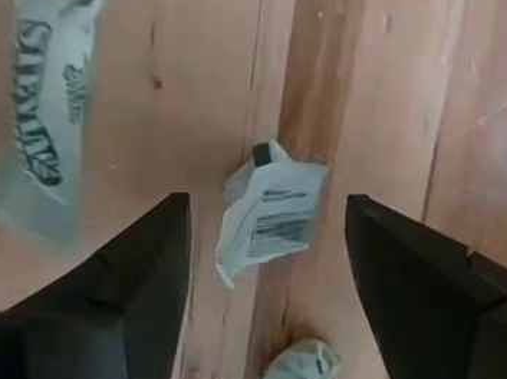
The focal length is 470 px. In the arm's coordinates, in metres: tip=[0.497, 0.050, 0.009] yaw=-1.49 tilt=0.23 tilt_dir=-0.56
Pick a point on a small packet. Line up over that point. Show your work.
Small packet: at (267, 207)
Where the gripper would land: (276, 211)
Error right in the image ≈ -0.004 m
Error up in the image ≈ 0.002 m
Image right, in the arm's axes = (cos(yaw), sin(yaw)) = (cos(-1.49), sin(-1.49)) = (0.081, -0.997)
Image up, in the arm's axes = (-sin(yaw), cos(yaw)) = (0.997, 0.081)
Move = error right · image right + error up · image up = -0.004 · (0.081, -0.997) + 0.002 · (0.997, 0.081) = (0.002, 0.004) m
New position = tip + move = (0.497, 0.050) + (0.002, 0.004) = (0.499, 0.054) m
Length of the move = √(0.002² + 0.004²) = 0.004 m
Already lined up (within 0.02 m)? 0.004 < 0.02, so yes
